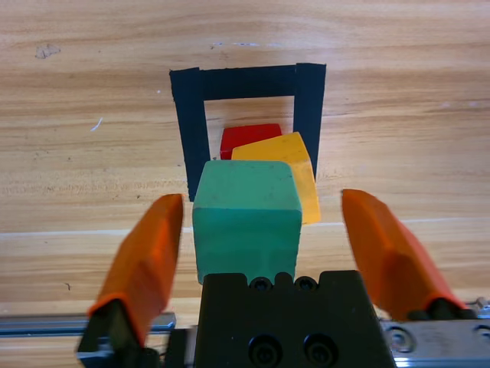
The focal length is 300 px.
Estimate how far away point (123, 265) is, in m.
0.092
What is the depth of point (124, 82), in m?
0.201
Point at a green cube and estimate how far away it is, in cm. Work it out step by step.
Location: (246, 218)
Edges: (193, 222), (302, 219)
Size in pixels = √((302 − 193)² + (222 − 219)²) = 109 px
Actual size ≈ 3.9 cm
Distance from the camera = focal length × actual size ÷ size in pixels = 300 × 3.9 ÷ 109 = 10.7 cm
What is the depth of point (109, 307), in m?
0.081
